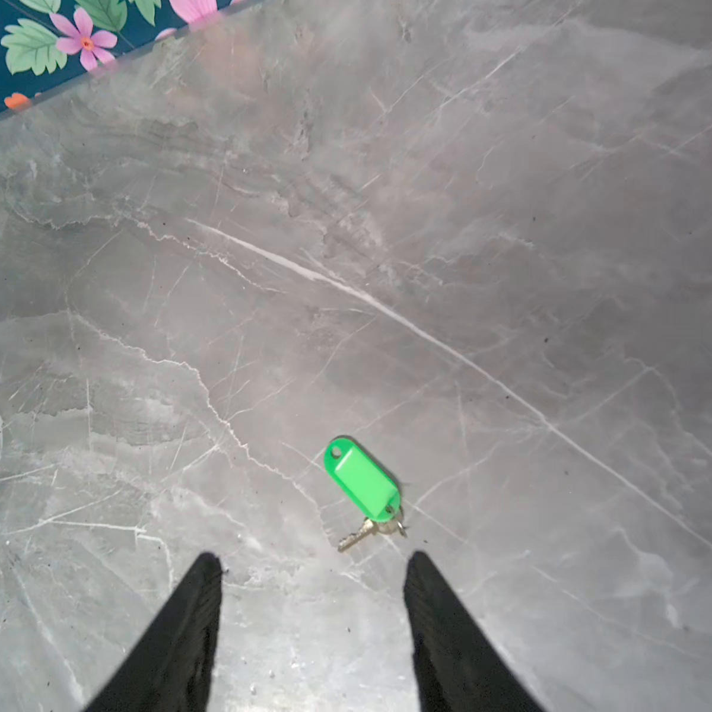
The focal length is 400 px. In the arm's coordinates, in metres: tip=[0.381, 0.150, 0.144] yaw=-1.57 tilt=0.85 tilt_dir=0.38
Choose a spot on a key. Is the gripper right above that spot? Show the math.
Key: at (362, 485)
Where the gripper would land: (400, 520)
Error right in the picture ≈ -0.018 m
Error up in the picture ≈ 0.016 m
Picture right, in the arm's axes = (cos(yaw), sin(yaw)) = (cos(-1.57), sin(-1.57)) = (0.001, -1.000)
Picture up, in the arm's axes = (-sin(yaw), cos(yaw)) = (1.000, 0.001)
Move = error right · picture right + error up · picture up = -0.018 · (0.001, -1.000) + 0.016 · (1.000, 0.001) = (0.016, 0.018) m
New position = tip + move = (0.381, 0.150) + (0.016, 0.018) = (0.397, 0.168) m
Length of the move = √(0.016² + 0.018²) = 0.024 m
Lined up (within 0.02 m)? 0.024 ≥ 0.02, so no
